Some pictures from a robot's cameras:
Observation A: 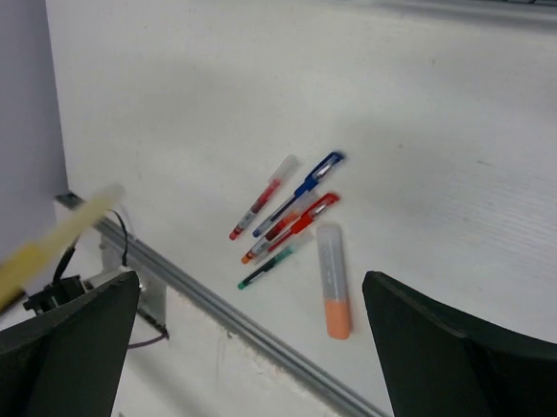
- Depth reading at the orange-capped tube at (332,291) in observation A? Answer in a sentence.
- The picture puts the orange-capped tube at (332,291) in observation A at a depth of 14.9 inches.
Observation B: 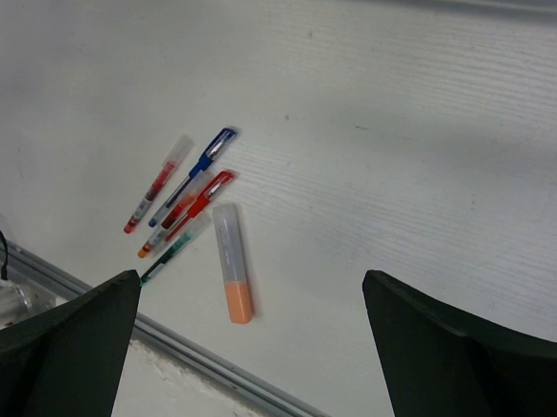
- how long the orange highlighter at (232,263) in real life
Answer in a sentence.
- The overall length of the orange highlighter at (232,263) works out to 4.6 inches.
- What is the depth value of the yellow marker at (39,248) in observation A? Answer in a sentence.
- The range from the camera to the yellow marker at (39,248) in observation A is 9.0 inches.
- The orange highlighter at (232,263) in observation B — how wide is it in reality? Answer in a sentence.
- To grasp the orange highlighter at (232,263) in observation B, the gripper must open about 1.0 inches.
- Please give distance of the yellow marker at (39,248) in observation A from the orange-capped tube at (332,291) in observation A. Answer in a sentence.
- The real-world distance between the yellow marker at (39,248) in observation A and the orange-capped tube at (332,291) in observation A is approximately 10.3 inches.
